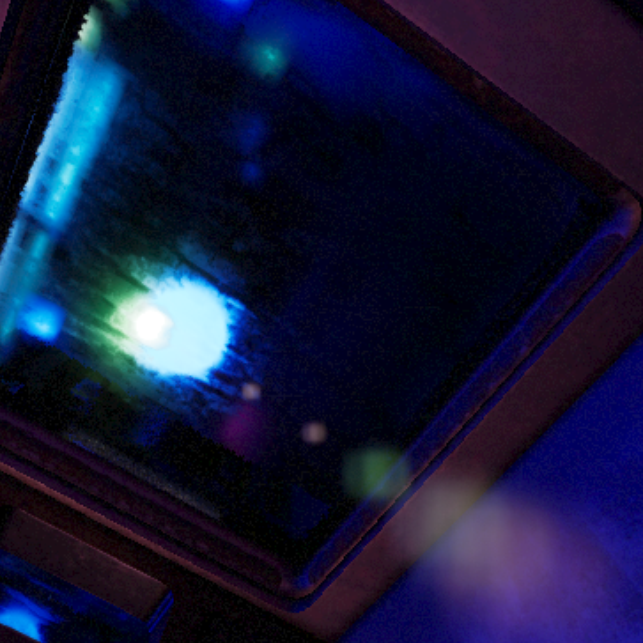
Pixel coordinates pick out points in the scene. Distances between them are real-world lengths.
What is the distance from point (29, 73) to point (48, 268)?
1.31 ft

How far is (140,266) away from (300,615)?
964 mm

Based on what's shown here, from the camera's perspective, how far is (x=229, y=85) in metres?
1.19

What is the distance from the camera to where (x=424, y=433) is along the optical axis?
1365 mm

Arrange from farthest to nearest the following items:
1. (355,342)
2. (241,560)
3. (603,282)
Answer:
(241,560) → (355,342) → (603,282)

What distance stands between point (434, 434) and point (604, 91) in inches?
28.4

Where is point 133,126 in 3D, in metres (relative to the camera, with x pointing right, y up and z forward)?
(-0.39, 0.39, 1.22)

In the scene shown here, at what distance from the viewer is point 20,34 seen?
108 centimetres

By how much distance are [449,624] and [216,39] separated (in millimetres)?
1270

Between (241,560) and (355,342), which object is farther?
(241,560)

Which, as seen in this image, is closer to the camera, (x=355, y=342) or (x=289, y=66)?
(x=289, y=66)

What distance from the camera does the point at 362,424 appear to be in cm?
141

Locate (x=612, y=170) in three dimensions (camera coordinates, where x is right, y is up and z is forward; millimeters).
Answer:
(486, 243, 1056)

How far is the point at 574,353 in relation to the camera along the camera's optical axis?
1153 mm

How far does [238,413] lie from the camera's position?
141 centimetres

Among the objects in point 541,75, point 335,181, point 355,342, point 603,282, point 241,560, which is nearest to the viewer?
point 541,75

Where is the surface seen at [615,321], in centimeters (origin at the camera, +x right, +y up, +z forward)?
(55, -1, 113)

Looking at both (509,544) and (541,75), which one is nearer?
(541,75)

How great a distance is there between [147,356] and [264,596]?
69 cm

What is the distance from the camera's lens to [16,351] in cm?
137

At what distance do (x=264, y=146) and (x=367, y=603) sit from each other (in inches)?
43.4

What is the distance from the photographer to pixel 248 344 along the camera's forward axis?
1353 mm

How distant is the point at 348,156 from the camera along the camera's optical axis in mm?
1229
